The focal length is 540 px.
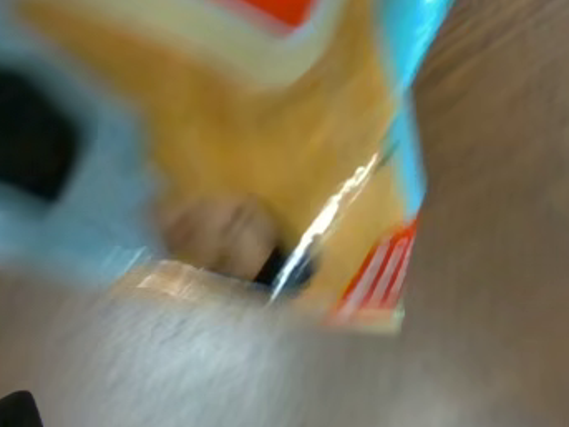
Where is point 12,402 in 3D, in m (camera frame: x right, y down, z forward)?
(-0.044, 0.031, 0.088)

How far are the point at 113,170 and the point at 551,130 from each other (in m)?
0.096

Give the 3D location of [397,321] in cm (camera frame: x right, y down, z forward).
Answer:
(3.4, 3.2, 15.9)

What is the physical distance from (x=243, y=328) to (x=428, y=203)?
69 mm

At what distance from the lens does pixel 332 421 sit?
0.620 ft

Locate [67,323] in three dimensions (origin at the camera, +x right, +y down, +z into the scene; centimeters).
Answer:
(-6.7, 3.4, 16.8)

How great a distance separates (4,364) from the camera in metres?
0.181

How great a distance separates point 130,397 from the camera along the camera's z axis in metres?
0.188

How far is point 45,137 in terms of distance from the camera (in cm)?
8.0

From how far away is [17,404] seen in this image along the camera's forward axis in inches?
3.51

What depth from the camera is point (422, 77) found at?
116 millimetres

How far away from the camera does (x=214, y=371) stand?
0.177 meters

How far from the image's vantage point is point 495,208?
0.134 metres

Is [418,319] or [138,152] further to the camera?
[418,319]

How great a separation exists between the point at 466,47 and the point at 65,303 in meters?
0.131

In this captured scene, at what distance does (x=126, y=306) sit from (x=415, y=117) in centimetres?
10.0

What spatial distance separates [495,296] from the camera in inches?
5.94

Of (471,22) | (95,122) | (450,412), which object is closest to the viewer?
(95,122)

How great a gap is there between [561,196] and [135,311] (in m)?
0.123

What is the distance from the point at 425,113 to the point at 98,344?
0.123 m

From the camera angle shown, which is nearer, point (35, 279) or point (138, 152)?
point (138, 152)

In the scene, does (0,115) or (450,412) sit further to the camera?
(450,412)

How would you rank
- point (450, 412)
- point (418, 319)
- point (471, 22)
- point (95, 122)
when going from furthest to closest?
point (450, 412)
point (418, 319)
point (471, 22)
point (95, 122)
